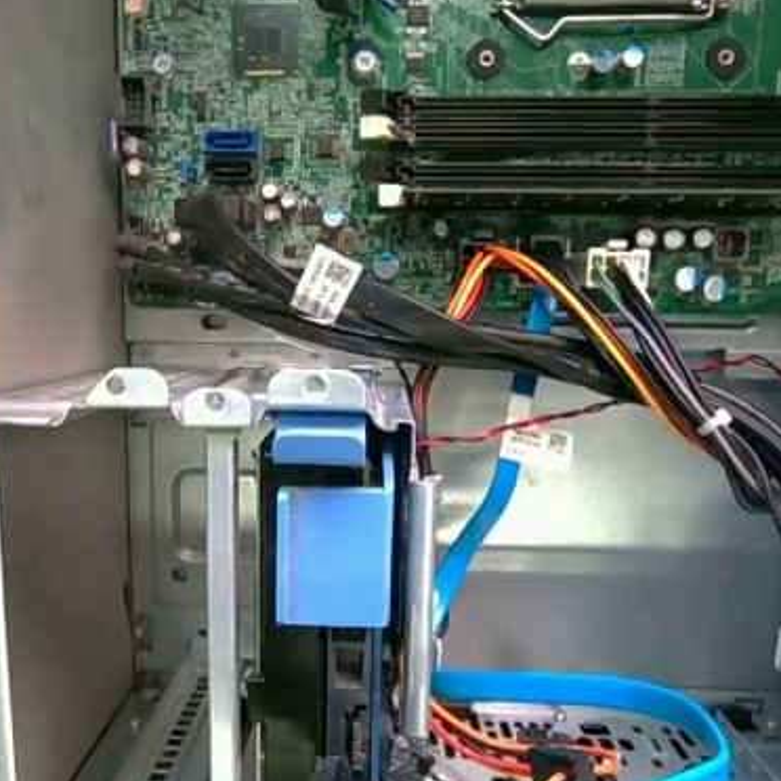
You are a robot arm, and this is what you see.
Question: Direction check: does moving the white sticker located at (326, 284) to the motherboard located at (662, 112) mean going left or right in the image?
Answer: right

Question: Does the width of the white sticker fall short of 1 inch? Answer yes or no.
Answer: yes

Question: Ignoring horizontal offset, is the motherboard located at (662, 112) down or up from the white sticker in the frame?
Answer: up

